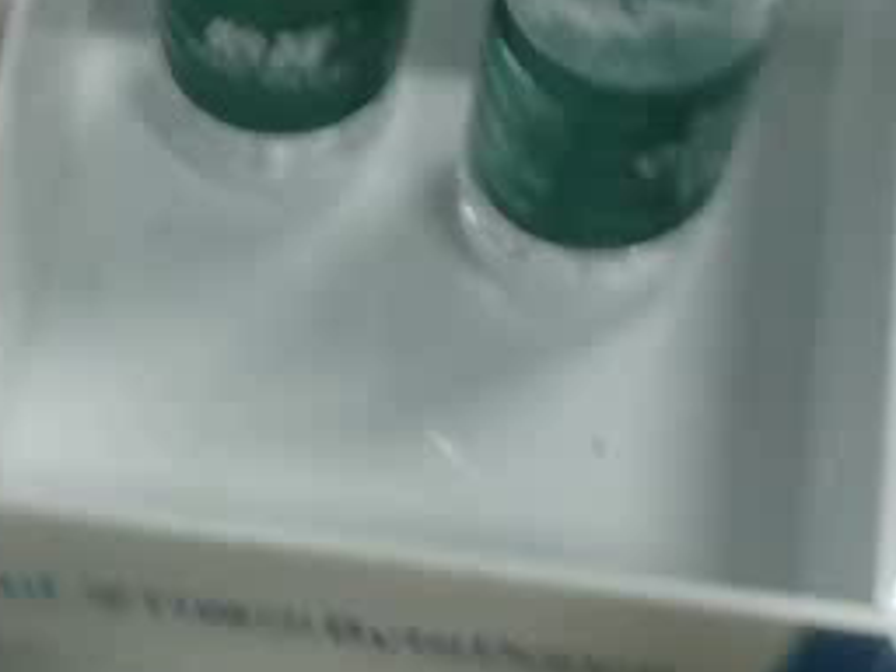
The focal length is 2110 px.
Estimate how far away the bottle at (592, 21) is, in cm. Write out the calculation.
Actual size ≈ 5.6 cm
Opposite edges: (493, 5), (766, 50)
Size in the image = sqrt((766 - 493)^2 + (50 - 5)^2) = 277 px
Depth = focal length * actual size / size in the image = 2110 * 5.6 / 277 = 42.7 cm
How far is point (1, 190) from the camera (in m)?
0.472
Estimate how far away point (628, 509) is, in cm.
50.6
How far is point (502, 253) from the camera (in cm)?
51.2
